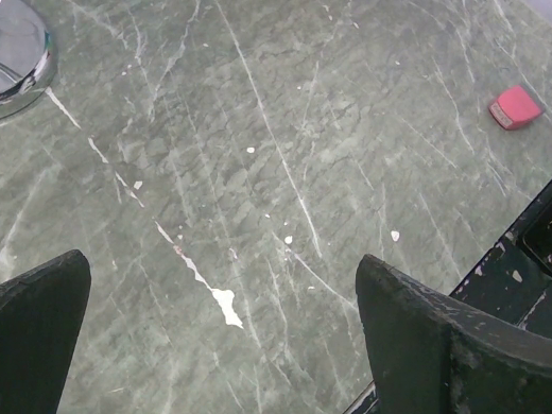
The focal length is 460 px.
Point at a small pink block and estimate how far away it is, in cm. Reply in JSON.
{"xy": [514, 110], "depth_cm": 51.2}
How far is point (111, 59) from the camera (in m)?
0.45
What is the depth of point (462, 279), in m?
0.43
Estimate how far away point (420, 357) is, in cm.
9.5
